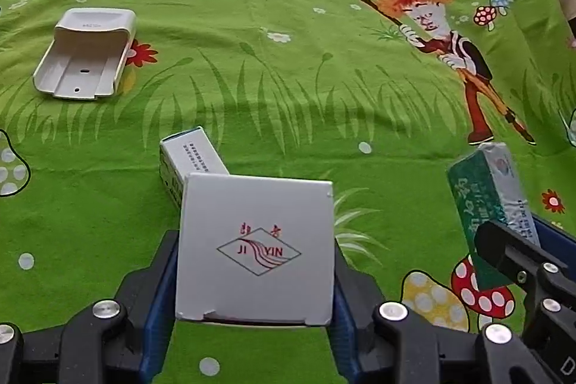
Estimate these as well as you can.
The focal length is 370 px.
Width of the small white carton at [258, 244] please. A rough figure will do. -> About 40 millimeters, judging by the image.
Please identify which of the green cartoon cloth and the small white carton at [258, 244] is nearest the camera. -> The closer one is the small white carton.
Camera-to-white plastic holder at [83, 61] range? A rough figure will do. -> I'd estimate 254 millimeters.
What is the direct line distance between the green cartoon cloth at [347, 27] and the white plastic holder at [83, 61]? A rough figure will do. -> Around 249 millimeters.
